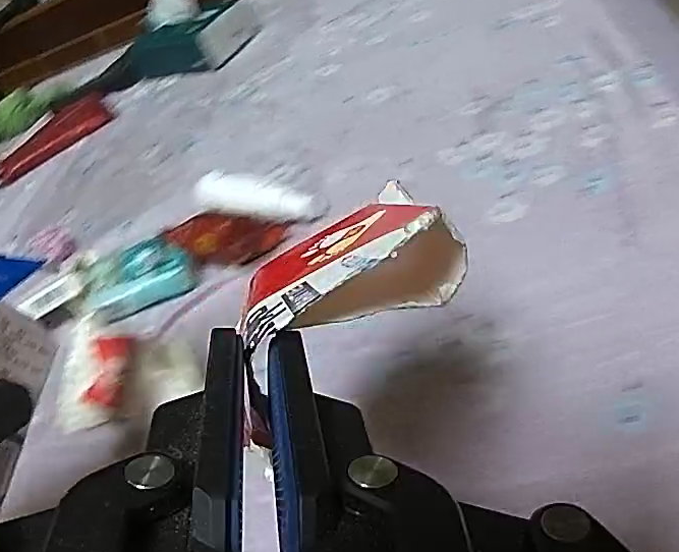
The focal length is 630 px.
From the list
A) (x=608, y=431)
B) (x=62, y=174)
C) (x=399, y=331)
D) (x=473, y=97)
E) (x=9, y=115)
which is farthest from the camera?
(x=9, y=115)

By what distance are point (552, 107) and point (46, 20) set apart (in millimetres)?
1291

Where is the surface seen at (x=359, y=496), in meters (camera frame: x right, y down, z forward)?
(0.004, 0.031, 0.084)

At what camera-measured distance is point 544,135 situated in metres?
0.371

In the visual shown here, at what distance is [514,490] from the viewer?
0.734ft

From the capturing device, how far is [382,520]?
0.081 m

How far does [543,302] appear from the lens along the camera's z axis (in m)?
0.283

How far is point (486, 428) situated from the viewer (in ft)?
0.818

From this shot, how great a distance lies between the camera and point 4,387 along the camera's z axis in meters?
0.191

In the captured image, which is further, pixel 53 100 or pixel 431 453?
pixel 53 100

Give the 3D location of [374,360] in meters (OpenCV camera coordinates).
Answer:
(0.017, 0.040, 0.299)

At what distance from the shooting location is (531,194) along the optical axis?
338 mm

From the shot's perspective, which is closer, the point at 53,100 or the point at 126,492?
the point at 126,492

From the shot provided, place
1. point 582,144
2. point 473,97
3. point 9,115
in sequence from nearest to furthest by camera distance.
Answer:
point 582,144, point 473,97, point 9,115

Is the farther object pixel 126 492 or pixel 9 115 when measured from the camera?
pixel 9 115

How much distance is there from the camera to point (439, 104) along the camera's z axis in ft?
1.453

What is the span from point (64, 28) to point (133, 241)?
3.564ft

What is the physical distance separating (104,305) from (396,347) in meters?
0.199

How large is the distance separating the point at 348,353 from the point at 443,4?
1.375 ft

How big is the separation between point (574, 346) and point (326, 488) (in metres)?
0.201

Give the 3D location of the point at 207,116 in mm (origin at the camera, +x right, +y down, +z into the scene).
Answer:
(-127, -153, 581)

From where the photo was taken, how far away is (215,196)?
41.8cm

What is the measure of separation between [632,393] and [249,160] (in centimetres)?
34.9
